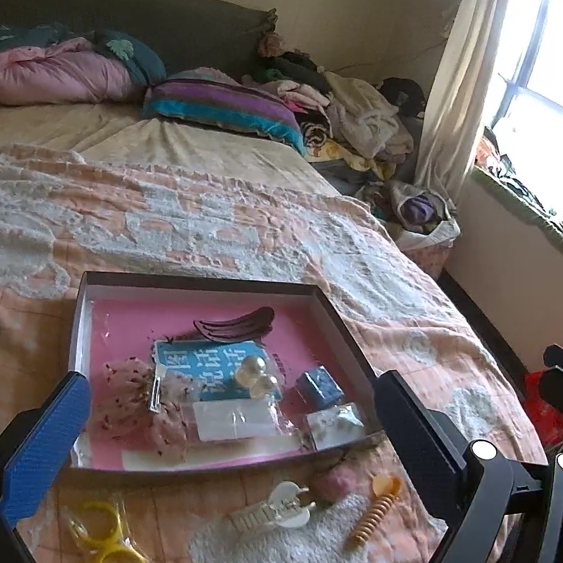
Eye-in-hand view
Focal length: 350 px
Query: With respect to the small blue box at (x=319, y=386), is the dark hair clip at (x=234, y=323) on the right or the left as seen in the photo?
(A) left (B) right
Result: A
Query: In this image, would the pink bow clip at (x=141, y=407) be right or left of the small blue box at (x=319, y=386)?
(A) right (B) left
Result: B
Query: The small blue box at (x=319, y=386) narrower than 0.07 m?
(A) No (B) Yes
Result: B
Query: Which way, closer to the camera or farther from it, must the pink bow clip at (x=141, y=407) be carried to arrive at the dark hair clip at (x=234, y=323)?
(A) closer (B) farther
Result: B
